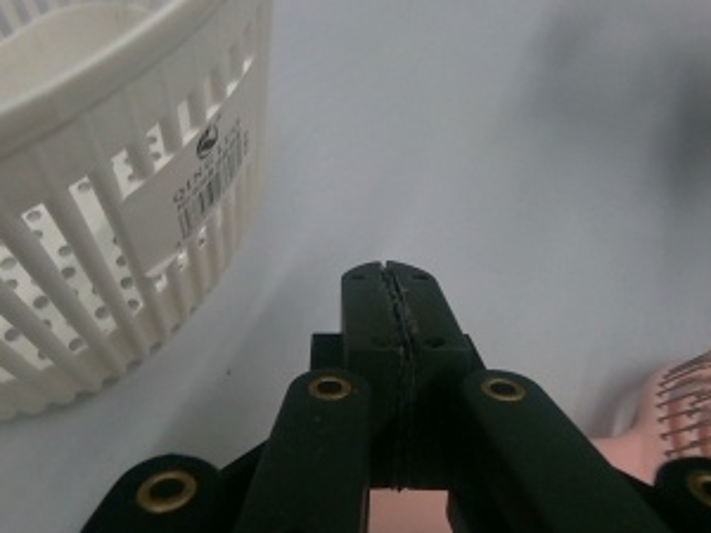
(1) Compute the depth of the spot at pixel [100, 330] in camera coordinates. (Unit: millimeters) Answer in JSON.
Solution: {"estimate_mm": 116}
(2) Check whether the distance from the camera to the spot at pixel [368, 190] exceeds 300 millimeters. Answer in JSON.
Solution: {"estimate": false}
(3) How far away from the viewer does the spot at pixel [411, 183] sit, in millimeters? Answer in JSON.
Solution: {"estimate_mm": 200}
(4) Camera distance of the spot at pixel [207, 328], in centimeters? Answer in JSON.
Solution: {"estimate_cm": 15.7}
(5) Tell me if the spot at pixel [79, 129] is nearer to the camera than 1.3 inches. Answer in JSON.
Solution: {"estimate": false}
